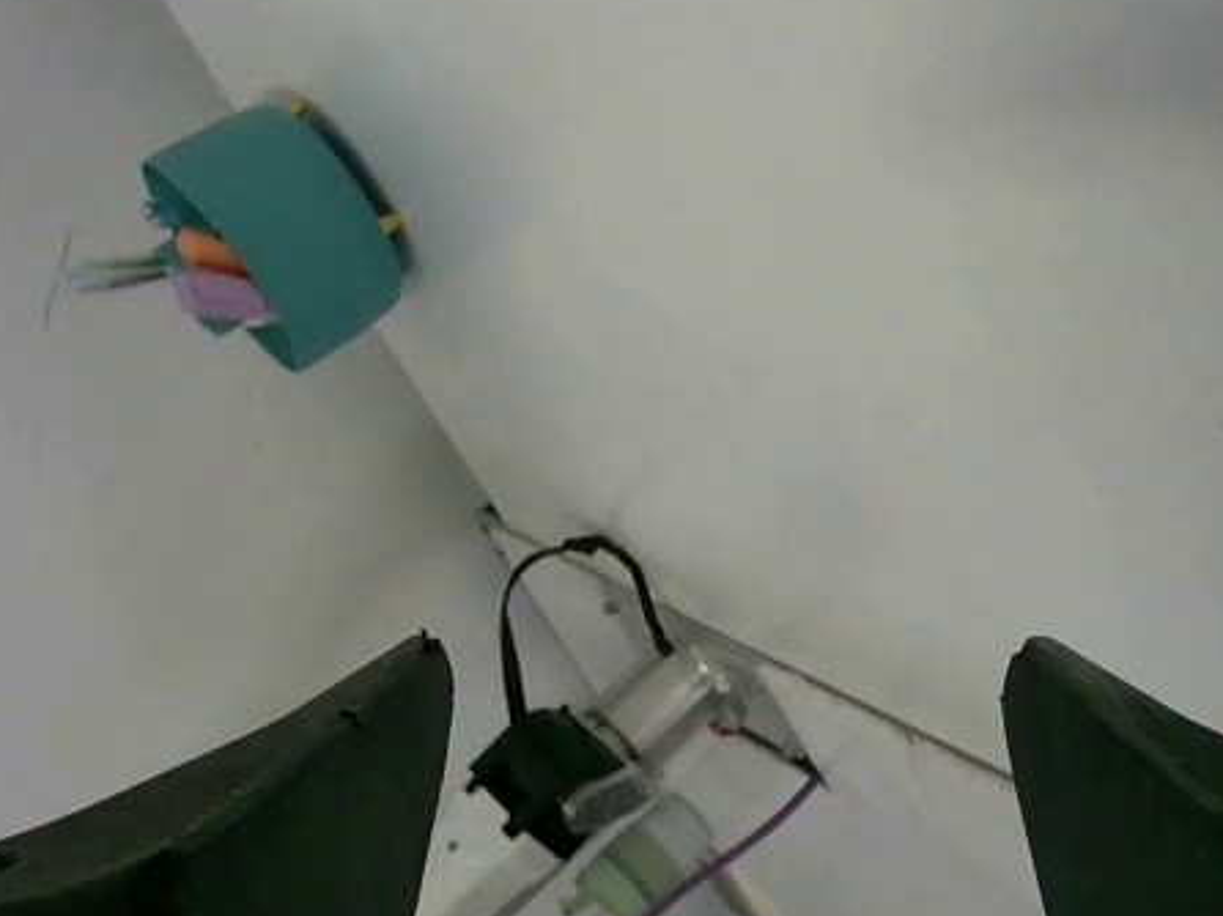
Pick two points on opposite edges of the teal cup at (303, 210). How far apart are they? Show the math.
Real size ~ 8.2 cm
Opposite edges: (239, 257), (353, 175)
Apparent size = sqrt((353 - 239)**2 + (257 - 175)**2) = 140 px
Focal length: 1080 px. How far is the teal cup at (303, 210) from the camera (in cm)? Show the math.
Depth = focal length * real size / apparent size = 1080 * 8.2 / 140 = 63.3 cm
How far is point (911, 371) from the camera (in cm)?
36.9
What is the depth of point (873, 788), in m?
0.655
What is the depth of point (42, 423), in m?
0.806
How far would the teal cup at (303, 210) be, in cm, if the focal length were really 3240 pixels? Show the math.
Depth = focal length * real size / apparent size = 3240 * 8.2 / 140 = 189.8 cm
